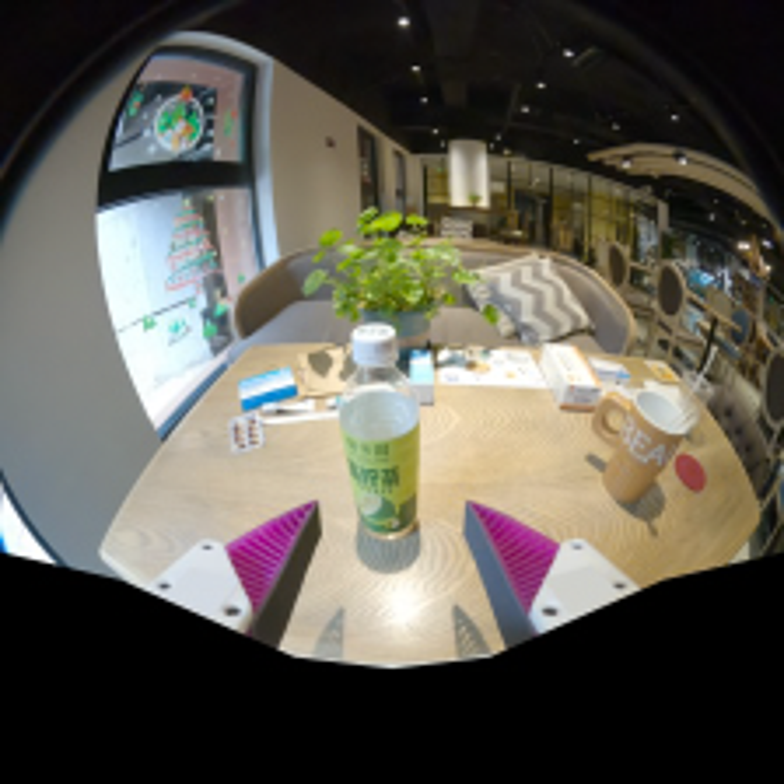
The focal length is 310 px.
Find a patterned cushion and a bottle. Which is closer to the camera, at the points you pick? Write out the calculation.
Patterned cushion: pixel (533, 295), depth: about 119.5 cm
Bottle: pixel (379, 411), depth: about 21.1 cm
Compare the depths: 21.1 < 119.5
Answer: bottle
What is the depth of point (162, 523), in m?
0.285
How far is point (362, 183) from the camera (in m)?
3.228
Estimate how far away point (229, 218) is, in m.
1.269
